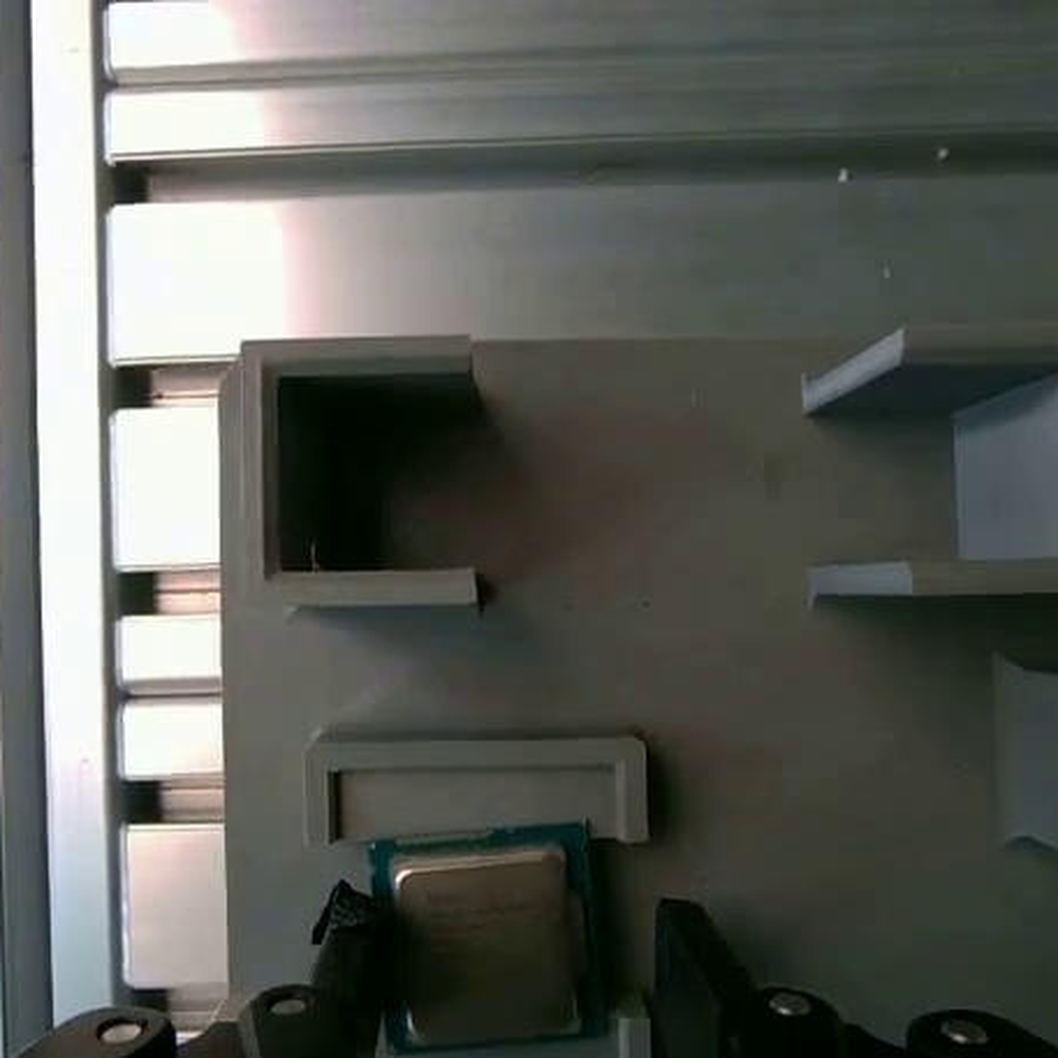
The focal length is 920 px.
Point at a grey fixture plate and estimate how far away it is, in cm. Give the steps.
Pixel: (1036, 403)
Endpoints: (968, 329), (974, 593)
Apparent span = √((974 − 968)² + (593 − 329)²) = 264 px
Real span ≈ 3.8 cm
Depth = focal length × real span / apparent span = 920 × 3.8 / 264 = 13.2 cm
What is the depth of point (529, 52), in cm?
17.7
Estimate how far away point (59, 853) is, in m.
0.176
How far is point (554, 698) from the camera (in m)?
0.167
